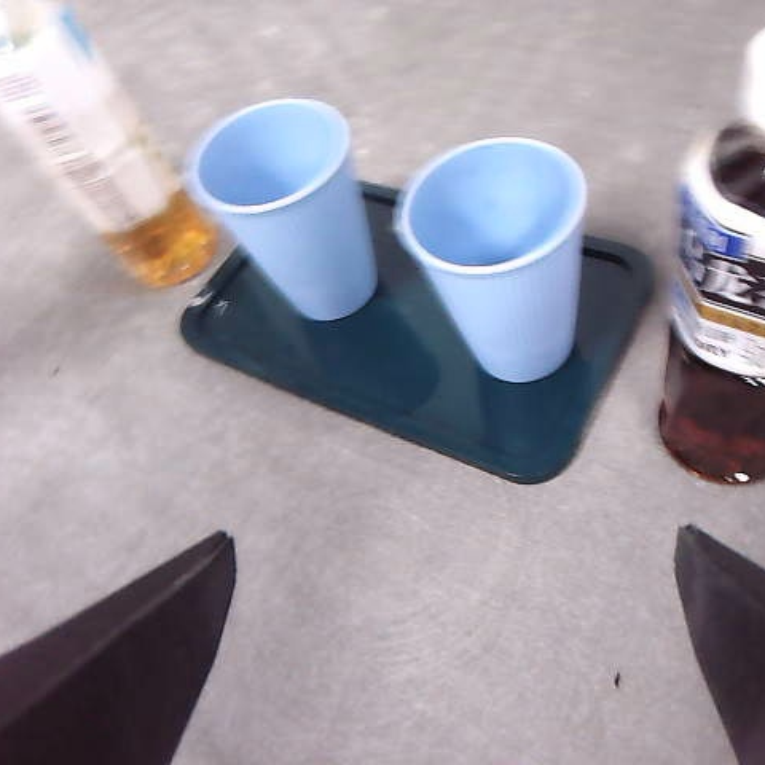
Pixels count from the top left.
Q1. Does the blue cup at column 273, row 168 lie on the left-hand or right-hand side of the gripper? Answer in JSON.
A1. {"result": "left"}

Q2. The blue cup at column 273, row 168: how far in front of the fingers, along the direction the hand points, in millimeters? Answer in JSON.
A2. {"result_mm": 322}

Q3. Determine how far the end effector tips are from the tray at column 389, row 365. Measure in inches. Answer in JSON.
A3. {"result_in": 11.7}

